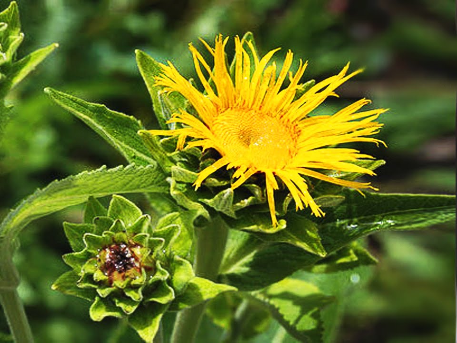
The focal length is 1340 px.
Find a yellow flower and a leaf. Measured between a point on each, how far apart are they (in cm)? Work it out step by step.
Yellow flower: at (269, 123), depth ≈ 42.3 cm
Leaf: at (345, 232), depth ≈ 42.4 cm
Gap across the image ≈ 4.2 cm
Depth gap = 42.4 - 42.3 = 0.1 cm
Distance = √(gap across the image² + depth gap²) = √(4.2² + 0.1²) = 4.2 cm
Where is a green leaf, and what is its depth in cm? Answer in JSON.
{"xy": [56, 203], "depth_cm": 41.0}
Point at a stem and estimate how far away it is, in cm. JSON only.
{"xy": [8, 291], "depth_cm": 44.2}
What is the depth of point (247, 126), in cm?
41.9
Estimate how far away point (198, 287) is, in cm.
41.9
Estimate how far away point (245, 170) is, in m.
0.402
